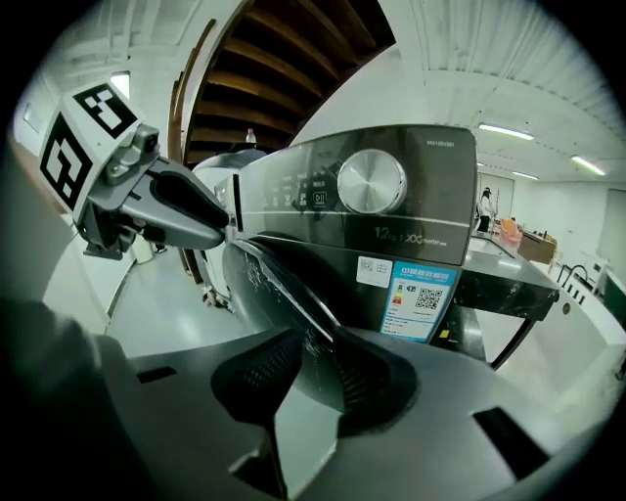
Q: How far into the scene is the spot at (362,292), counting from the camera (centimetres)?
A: 18.0 cm
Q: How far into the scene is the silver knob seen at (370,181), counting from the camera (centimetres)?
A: 12.9 cm
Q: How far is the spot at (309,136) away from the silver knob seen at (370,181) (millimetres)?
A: 2072 mm
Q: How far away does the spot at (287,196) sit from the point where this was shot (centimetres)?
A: 20.9 cm
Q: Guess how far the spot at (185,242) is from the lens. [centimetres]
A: 12.0 cm
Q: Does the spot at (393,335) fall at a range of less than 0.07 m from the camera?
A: no
